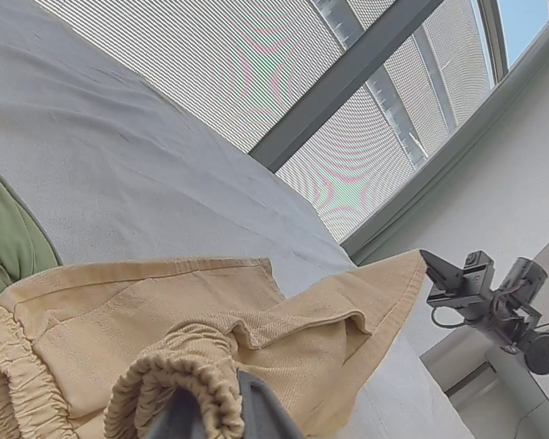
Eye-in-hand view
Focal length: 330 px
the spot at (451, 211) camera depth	2.059 metres
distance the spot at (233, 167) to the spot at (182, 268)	0.696 metres
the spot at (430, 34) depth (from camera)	1.527 metres
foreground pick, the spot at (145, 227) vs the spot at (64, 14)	the spot at (145, 227)
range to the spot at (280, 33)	1.241 metres
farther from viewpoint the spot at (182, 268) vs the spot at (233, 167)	the spot at (233, 167)
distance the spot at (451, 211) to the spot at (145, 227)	2.144 metres
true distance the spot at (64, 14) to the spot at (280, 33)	0.826 metres
